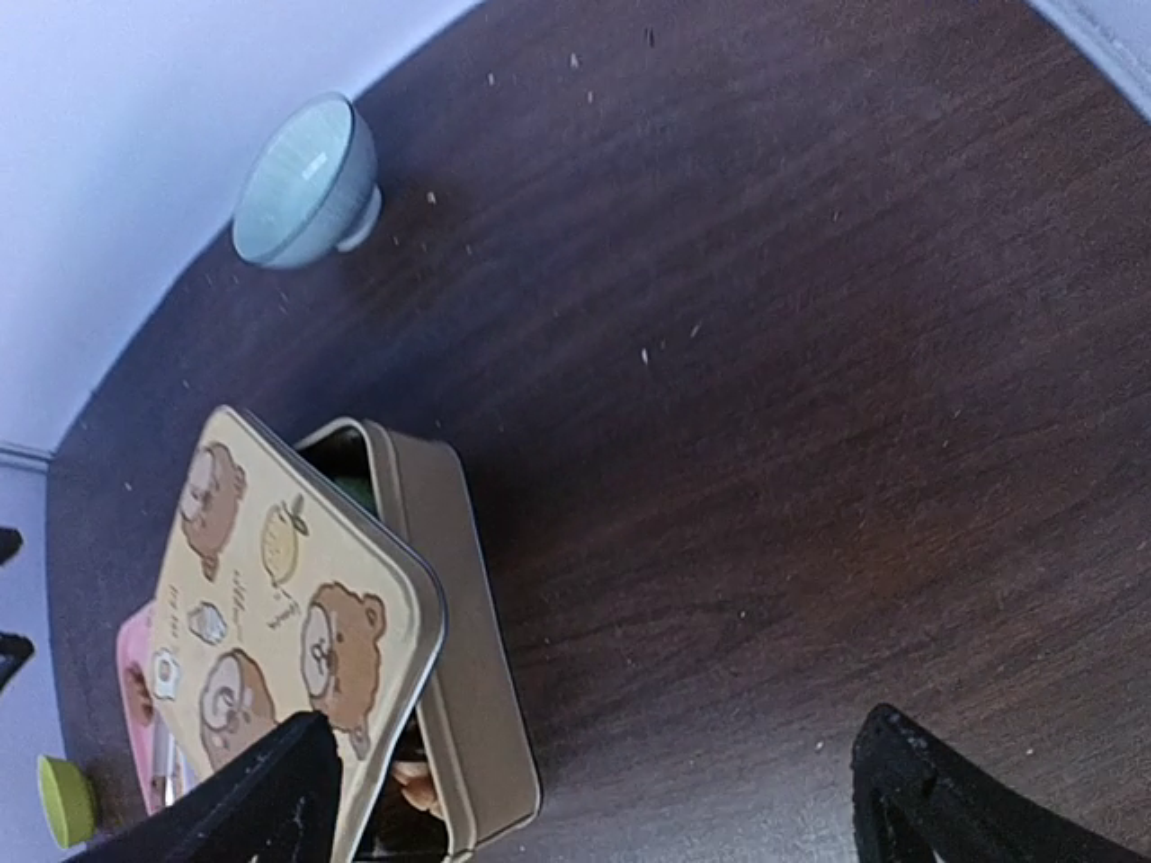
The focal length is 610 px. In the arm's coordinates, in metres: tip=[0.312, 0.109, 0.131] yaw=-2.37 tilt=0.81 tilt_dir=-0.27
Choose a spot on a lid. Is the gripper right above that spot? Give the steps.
Lid: pixel (294, 606)
Where the gripper would land: (758, 662)
Gap right in the image ≈ -0.160 m
Gap up in the image ≈ 0.019 m
Image right, in the arm's axes = (cos(yaw), sin(yaw)) = (cos(-2.37), sin(-2.37)) = (-0.717, -0.697)
Image up, in the arm's axes = (-sin(yaw), cos(yaw)) = (0.697, -0.717)
Move = gap right × image right + gap up × image up = -0.160 × (-0.717, -0.697) + 0.019 × (0.697, -0.717) = (0.128, 0.098) m
Target = tip + move = (0.312, 0.109) + (0.128, 0.098) = (0.440, 0.207) m
Distance to move = √(0.128² + 0.098²) = 0.161 m
Lined up (within 0.02 m)? 0.161 ≥ 0.02, so no
